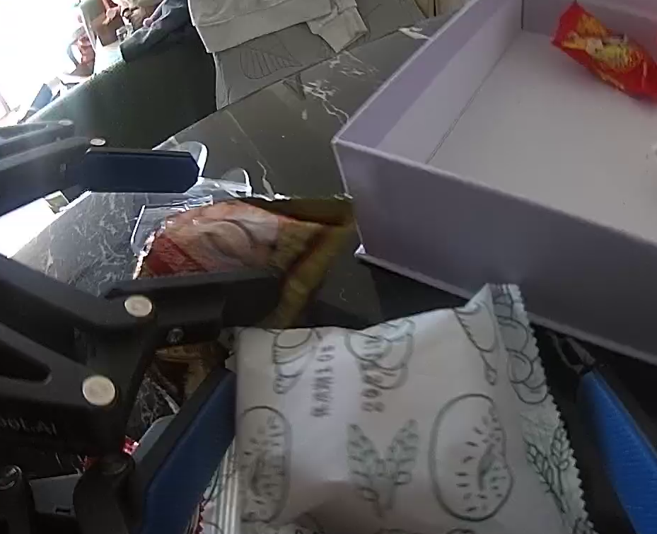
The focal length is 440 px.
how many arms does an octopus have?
An octopus has eight arms.
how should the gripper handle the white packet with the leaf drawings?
Grip gently, avoid crushing it
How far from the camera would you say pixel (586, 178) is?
The camera is separated from pixel (586, 178) by 162 millimeters.
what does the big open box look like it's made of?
Stiff cardboard
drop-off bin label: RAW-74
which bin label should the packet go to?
It should go to the bin labelled RAW-74.
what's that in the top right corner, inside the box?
A small red wrapped packet
